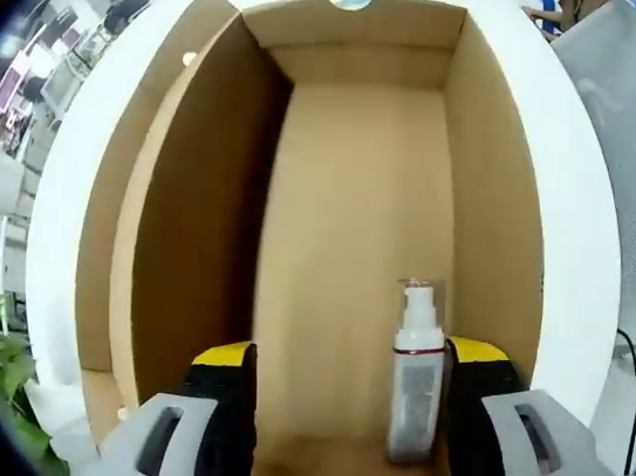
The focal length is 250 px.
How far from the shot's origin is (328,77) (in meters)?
0.173

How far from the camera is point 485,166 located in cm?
10.2

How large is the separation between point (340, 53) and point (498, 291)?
0.183 metres

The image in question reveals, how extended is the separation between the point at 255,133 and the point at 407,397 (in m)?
0.192

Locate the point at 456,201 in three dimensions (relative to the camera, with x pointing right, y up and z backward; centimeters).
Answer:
(9.1, 2.4, -14.5)

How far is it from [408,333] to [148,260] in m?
0.128

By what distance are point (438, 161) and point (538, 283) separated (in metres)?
0.121

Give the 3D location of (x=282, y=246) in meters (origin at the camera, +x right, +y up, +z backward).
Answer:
(-0.023, -0.005, -0.164)

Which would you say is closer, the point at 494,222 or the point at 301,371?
the point at 494,222

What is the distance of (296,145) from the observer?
6.92 inches

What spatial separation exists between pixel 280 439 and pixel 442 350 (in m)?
0.137

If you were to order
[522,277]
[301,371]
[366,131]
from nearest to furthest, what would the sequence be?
[522,277] → [301,371] → [366,131]

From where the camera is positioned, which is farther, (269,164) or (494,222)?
(269,164)

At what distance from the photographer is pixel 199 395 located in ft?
0.209

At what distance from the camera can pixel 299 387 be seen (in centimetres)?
14.5

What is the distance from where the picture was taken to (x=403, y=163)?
159 millimetres

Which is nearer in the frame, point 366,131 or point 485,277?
point 485,277

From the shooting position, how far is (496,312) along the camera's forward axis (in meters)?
0.086

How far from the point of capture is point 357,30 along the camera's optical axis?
0.400 ft

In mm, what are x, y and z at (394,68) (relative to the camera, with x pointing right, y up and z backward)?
(55, 132, -152)

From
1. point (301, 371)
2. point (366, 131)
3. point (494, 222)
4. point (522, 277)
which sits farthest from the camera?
point (366, 131)

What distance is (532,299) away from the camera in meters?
0.061

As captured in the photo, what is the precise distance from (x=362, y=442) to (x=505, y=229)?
0.165 m
